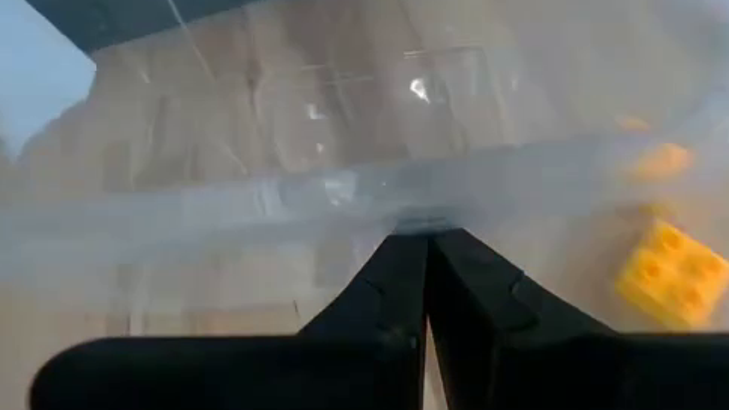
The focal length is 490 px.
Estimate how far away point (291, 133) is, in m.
0.279
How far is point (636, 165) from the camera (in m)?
0.237
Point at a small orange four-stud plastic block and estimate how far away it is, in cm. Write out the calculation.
Position in the image: (677, 278)
Endpoints: (652, 316), (699, 243)
Span in pixels = √((699 - 652)² + (316 - 243)²) = 87 px
Actual span ≈ 3.5 cm
Depth = focal length · actual span / span in pixels = 490 · 3.5 / 87 = 19.7 cm
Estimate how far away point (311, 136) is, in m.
0.276
